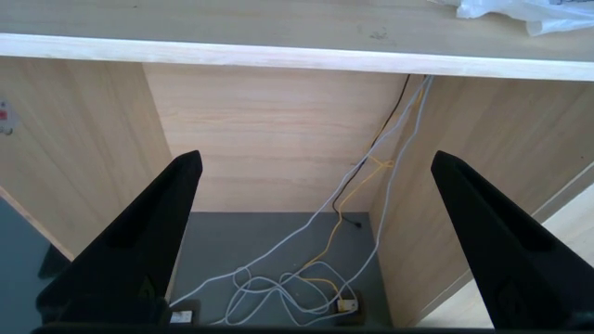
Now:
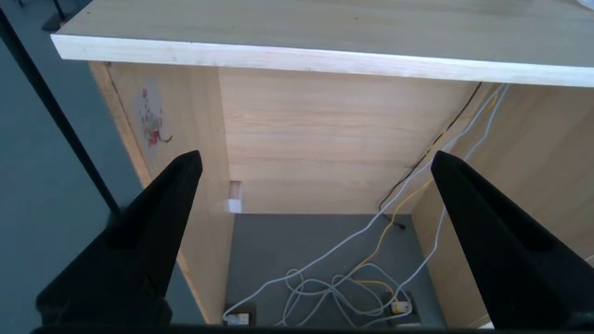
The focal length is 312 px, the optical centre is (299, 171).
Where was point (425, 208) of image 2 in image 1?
[377, 206]
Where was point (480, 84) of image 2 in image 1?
[408, 78]
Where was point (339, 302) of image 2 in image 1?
[284, 300]
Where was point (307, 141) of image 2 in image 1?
[246, 138]
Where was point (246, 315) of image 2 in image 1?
[189, 313]
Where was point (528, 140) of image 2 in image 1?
[448, 134]
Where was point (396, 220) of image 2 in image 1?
[348, 218]
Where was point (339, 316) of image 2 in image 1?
[282, 314]
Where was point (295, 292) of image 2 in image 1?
[241, 290]
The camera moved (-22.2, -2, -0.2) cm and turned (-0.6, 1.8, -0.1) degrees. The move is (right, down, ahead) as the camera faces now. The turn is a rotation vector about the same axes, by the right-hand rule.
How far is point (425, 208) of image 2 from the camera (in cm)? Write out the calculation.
Match in image 1: (377, 206)
Lens distortion: small
With the camera's turn undone = (377, 206) rotated by (0.6, -1.8, 0.1) degrees = (367, 203)
Disparity in x = 367 - 425 = -58 px
Pixels from centre = 367 - 299 = 68 px
Depth = (focal length * move right - pixels from centre * move ahead) / disparity = (312 * (-22.2) - 68 * (-0.2)) / (-58) = (-6926.4 - (-13.6)) / (-58) = -6912.8 / (-58) = 119.2 cm
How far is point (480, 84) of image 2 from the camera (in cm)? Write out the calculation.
Match in image 1: (408, 78)
Lens distortion: small
With the camera's turn undone = (408, 78) rotated by (0.6, -1.8, 0.1) degrees = (398, 76)
Disparity in x = 398 - 480 = -82 px
Pixels from centre = 398 - 299 = 99 px
Depth = (focal length * move right - pixels from centre * move ahead) / disparity = (312 * (-22.2) - 99 * (-0.2)) / (-82) = (-6926.4 - (-19.8)) / (-82) = -6906.6 / (-82) = 84.2 cm
